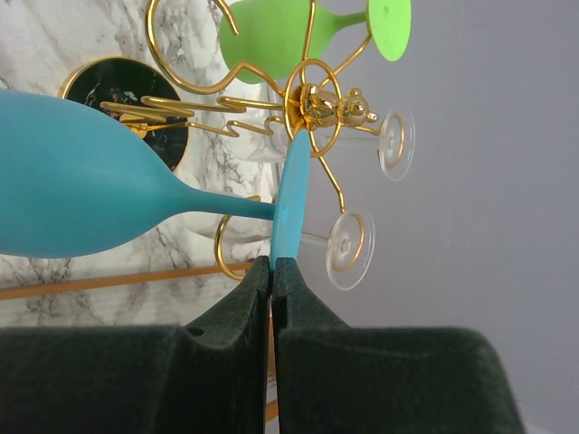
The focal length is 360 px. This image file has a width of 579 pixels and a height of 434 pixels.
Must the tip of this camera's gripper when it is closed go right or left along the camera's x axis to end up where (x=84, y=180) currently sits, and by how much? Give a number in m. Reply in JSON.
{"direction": "left", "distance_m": 0.077}

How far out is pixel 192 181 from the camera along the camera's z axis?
1.707 ft

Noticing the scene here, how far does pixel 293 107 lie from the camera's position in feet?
0.811

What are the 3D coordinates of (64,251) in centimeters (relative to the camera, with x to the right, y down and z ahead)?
(-10.1, 1.5, 15.7)

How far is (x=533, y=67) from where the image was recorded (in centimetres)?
38.8

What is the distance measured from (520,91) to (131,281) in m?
0.515

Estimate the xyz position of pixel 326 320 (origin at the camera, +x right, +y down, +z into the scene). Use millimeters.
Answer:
(8, 23, 82)

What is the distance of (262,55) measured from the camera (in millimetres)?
336

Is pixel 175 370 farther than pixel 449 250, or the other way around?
pixel 449 250

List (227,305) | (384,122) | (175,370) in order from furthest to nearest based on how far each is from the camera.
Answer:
(384,122), (227,305), (175,370)

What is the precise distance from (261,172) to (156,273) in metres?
0.249

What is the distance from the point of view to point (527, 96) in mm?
400

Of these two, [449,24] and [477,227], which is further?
[477,227]

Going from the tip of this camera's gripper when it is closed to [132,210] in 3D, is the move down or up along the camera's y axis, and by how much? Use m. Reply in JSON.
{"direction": "up", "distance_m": 0.022}

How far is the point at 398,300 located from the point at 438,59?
1.228ft

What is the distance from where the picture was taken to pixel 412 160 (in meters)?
0.510

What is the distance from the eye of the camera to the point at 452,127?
1.518 ft

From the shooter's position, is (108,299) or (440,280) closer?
(108,299)

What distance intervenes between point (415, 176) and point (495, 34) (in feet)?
0.640

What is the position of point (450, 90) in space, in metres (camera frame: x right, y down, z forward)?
(0.203, -0.163, 0.451)

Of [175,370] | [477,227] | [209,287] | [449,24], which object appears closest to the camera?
[175,370]

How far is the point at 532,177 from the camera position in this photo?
0.421 metres

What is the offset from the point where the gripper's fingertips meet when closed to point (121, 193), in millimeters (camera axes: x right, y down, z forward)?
(-65, -29, 1)

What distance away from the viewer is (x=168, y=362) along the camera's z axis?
3.2 cm

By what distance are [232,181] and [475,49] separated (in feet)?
1.242

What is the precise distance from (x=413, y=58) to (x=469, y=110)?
0.330 ft

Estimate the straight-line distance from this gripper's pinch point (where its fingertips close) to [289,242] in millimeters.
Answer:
10
